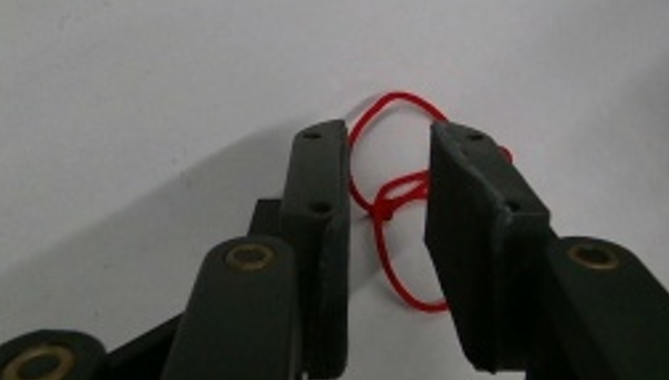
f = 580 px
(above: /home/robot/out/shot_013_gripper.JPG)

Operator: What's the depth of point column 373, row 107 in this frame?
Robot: It's about 0.120 m away.
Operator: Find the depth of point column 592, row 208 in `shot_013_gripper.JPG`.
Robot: 0.144 m or so.
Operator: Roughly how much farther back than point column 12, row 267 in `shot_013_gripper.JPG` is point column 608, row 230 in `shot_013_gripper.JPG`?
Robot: About 0.059 m further away.
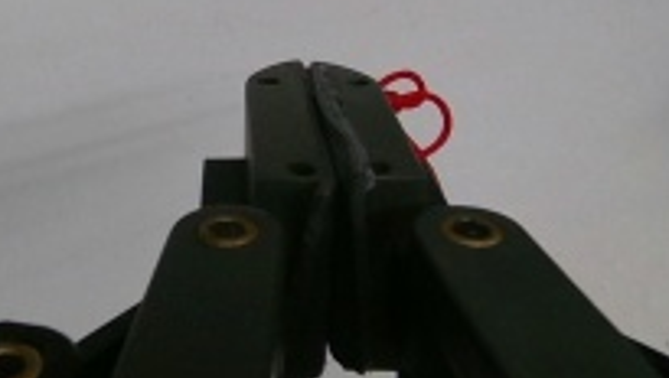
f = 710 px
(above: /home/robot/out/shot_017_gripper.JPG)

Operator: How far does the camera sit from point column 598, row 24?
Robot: Estimated at 0.319 m.
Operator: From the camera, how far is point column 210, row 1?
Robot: It's roughly 0.224 m from the lens.
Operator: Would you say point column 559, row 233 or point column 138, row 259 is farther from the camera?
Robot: It would be point column 559, row 233.
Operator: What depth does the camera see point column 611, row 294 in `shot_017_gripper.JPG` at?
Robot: Point column 611, row 294 in `shot_017_gripper.JPG` sits about 0.267 m away.
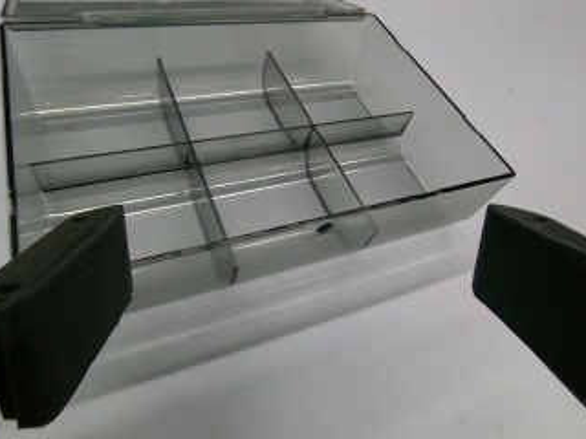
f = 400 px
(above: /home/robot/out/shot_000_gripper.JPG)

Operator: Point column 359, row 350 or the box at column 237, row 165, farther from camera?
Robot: That's the box at column 237, row 165.
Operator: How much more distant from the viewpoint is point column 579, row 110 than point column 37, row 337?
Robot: 0.240 m behind.
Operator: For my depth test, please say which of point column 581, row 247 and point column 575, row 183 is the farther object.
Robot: Point column 575, row 183.
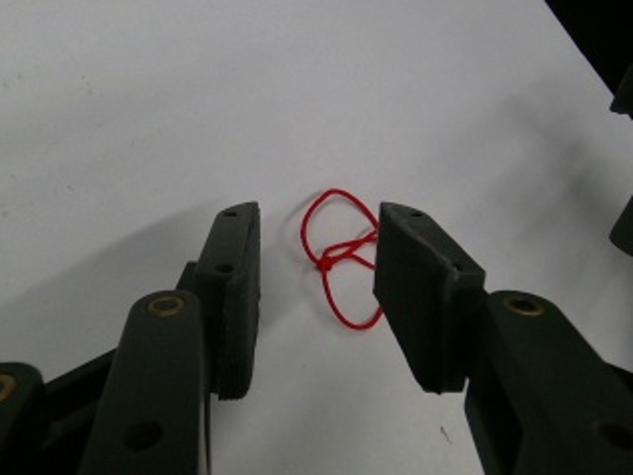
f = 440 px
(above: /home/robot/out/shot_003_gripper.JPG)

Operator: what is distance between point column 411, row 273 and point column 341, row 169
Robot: Straight line: 0.075 m.
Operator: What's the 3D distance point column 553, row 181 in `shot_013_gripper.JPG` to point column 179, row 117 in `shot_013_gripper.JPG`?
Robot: It's about 0.090 m.
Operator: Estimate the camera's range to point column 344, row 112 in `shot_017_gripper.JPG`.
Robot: Close to 0.099 m.
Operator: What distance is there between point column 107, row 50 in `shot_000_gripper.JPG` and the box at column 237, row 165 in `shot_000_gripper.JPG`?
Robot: 0.085 m
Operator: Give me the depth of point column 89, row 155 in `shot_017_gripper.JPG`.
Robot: About 0.189 m.
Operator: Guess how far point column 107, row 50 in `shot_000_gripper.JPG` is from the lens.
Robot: The depth is 0.189 m.
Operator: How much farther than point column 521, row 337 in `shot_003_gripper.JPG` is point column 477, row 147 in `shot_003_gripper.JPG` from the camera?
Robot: That's about 0.139 m.
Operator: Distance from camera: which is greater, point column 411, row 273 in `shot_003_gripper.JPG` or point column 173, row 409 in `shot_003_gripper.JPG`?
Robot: Point column 411, row 273 in `shot_003_gripper.JPG` is further.
